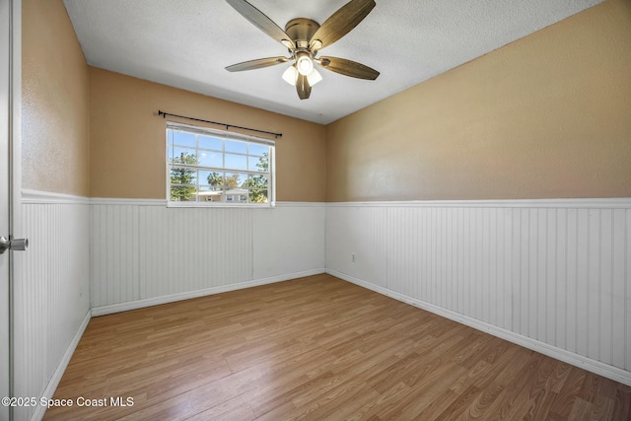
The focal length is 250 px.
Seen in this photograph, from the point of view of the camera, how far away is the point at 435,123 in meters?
2.62

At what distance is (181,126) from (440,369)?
3.47 m

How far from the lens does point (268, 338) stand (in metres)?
2.06

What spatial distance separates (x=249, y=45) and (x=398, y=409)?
9.31ft

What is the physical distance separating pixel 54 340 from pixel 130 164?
69.8 inches

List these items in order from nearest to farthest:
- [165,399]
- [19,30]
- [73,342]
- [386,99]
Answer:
1. [19,30]
2. [165,399]
3. [73,342]
4. [386,99]

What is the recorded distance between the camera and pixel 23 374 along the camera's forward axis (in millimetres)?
1100

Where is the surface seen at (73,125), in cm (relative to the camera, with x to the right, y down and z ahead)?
(-193, -68, 196)

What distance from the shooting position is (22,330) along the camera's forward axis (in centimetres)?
109

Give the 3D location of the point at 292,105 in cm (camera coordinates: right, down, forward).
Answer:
(-32, -145, 337)

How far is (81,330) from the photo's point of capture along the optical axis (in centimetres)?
208

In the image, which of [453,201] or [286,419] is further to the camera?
[453,201]

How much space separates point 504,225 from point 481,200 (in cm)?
28

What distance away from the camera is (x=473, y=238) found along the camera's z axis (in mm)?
2309

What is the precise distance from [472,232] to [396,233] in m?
0.85

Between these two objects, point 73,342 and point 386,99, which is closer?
point 73,342

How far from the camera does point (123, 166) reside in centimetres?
261

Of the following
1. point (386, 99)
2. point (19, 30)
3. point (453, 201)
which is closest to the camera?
point (19, 30)

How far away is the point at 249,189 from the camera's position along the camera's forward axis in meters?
3.52

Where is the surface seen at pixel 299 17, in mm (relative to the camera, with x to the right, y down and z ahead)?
(-120, -1423, 1805)

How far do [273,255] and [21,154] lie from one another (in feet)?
9.10

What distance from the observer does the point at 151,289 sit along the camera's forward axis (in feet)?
8.96

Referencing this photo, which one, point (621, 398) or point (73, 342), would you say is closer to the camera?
point (621, 398)
